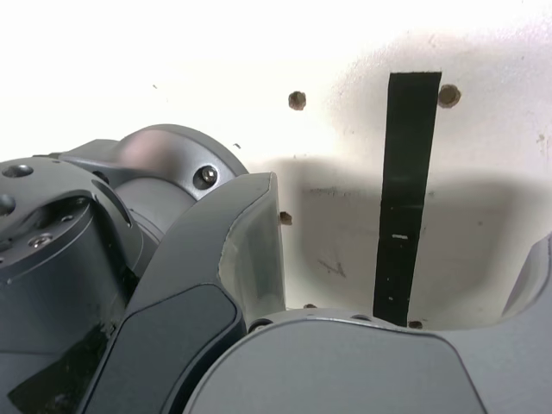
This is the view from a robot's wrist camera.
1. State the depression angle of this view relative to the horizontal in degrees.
55
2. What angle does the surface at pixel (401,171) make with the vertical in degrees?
90
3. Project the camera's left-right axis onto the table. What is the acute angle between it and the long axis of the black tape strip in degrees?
85
